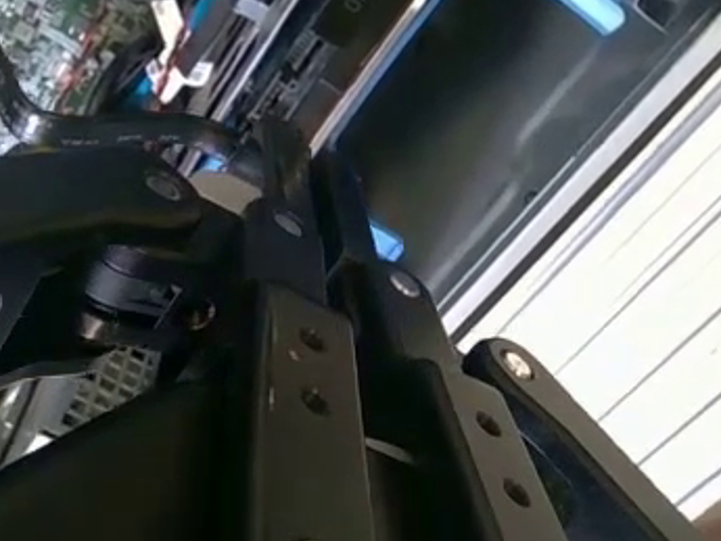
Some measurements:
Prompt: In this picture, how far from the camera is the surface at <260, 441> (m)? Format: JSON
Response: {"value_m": 0.080}

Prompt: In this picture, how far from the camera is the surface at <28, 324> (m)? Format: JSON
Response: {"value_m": 0.105}

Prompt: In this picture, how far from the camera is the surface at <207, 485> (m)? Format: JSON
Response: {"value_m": 0.081}

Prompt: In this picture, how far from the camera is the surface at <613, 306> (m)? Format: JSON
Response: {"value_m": 0.406}

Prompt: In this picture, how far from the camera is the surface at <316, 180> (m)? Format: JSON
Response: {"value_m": 0.151}

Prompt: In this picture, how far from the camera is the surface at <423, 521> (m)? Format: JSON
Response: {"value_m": 0.091}

